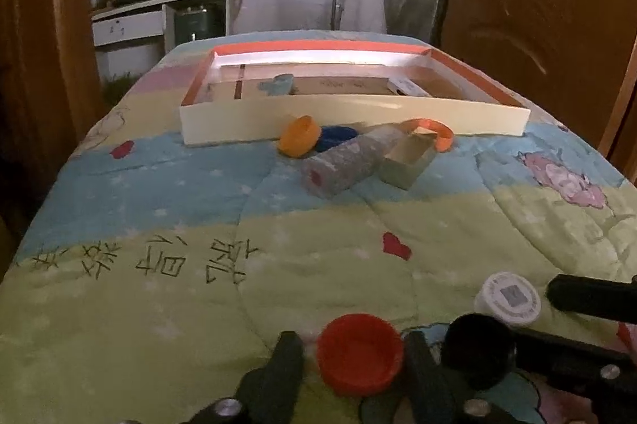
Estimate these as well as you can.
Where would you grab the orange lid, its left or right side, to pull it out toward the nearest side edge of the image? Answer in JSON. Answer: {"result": "right"}
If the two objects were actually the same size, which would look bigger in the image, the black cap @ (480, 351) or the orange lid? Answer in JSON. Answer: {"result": "the black cap"}
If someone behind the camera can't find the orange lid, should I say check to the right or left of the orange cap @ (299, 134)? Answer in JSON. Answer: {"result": "right"}
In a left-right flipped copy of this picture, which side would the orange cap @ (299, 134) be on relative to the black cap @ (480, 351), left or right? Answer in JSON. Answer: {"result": "right"}
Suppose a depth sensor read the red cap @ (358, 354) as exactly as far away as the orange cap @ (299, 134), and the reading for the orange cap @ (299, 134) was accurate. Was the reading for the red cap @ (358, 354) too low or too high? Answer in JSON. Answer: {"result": "too high"}
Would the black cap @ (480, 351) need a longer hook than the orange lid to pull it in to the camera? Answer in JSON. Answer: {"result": "no"}
